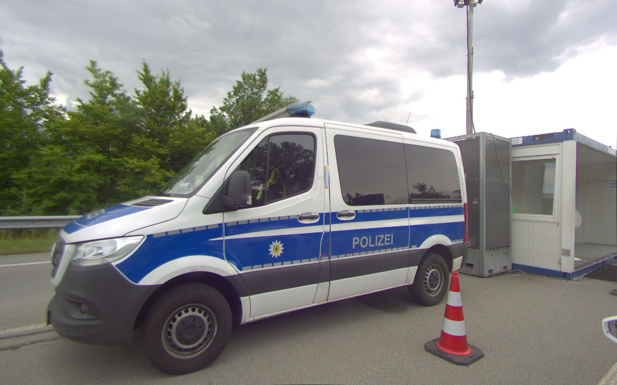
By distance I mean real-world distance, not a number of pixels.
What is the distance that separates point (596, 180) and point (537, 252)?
6.20 metres

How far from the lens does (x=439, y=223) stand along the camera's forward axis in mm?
4446

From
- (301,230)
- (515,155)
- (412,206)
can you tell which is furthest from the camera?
(515,155)

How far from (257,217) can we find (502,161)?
5853 millimetres

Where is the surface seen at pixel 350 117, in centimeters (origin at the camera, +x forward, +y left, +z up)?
(353, -44, 83)

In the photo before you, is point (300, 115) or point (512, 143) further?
point (512, 143)

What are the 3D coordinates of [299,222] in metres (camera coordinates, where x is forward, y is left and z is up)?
(3.19, 0.11, -0.27)

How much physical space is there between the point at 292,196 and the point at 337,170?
0.58m

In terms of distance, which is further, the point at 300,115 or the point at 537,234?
the point at 537,234

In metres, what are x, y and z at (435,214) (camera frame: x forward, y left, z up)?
(4.41, -1.73, -0.27)

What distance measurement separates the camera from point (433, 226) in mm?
4359

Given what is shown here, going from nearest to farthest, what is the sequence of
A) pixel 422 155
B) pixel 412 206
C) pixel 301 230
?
pixel 301 230, pixel 412 206, pixel 422 155

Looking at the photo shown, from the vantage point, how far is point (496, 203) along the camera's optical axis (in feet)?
21.4

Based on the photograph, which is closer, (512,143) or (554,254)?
(554,254)

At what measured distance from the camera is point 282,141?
481cm

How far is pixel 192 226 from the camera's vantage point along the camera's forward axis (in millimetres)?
2580

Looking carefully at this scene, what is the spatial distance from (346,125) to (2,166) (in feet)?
55.6

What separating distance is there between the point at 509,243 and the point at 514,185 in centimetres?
421

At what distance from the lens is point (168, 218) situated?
2567 mm

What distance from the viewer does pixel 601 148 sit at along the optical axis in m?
7.56

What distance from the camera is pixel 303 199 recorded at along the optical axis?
3.23 m

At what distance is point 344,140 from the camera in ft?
11.7

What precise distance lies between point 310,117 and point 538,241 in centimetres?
582
